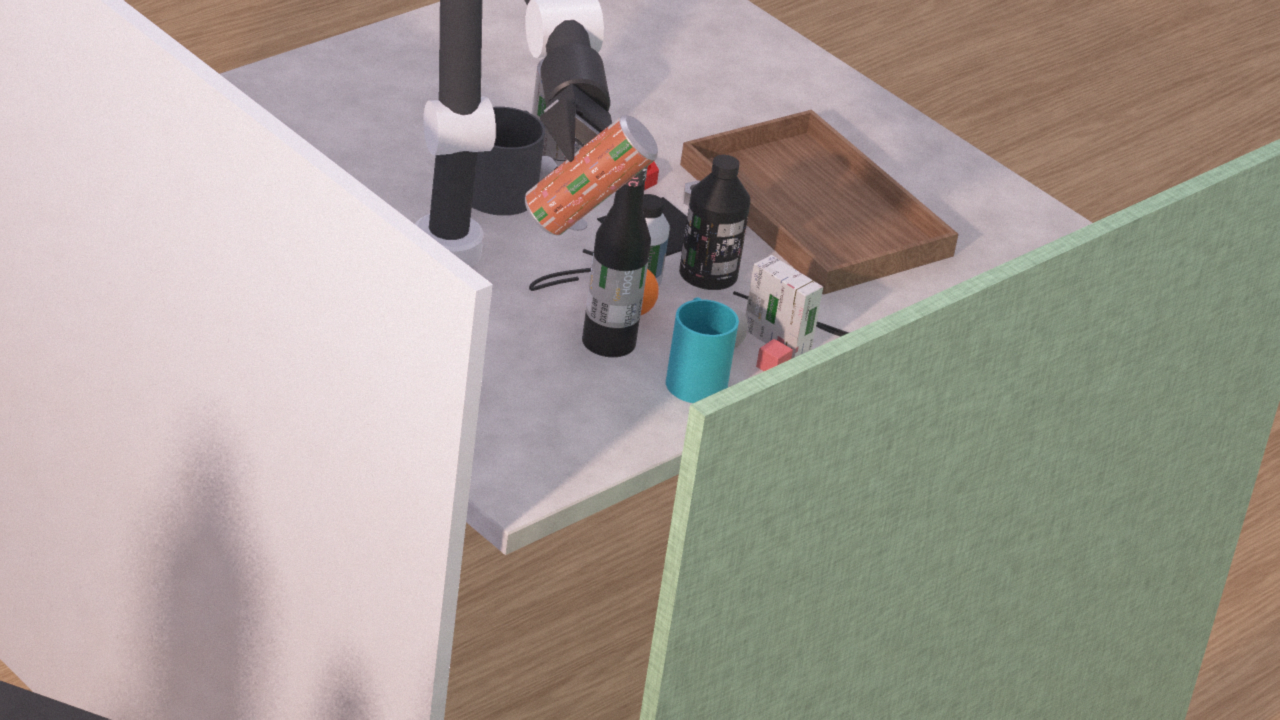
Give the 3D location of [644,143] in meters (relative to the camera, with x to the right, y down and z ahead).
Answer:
(0.004, -0.207, 3.039)

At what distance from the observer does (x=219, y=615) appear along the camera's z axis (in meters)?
3.53

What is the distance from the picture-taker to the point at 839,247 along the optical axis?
12.110 feet

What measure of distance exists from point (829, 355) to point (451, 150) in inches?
26.22

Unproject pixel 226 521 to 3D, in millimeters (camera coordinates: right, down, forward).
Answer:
(-449, 175, 3447)

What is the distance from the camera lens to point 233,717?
3.58m

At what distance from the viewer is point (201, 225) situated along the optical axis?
3282 millimetres

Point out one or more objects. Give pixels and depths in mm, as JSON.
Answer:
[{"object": "tray", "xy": [825, 202], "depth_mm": 3765}]

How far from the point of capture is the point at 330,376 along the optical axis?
3188 mm

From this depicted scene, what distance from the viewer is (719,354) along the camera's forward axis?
11.100 feet

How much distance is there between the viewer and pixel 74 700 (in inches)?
152.83

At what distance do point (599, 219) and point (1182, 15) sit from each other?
92.30 inches

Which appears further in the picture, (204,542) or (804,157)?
(804,157)

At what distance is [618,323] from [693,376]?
0.11 metres

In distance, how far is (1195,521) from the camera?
3.70 metres

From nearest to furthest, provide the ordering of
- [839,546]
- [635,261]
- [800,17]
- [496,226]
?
[839,546] < [635,261] < [496,226] < [800,17]

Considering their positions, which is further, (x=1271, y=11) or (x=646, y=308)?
(x=1271, y=11)

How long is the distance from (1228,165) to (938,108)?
6.707 feet
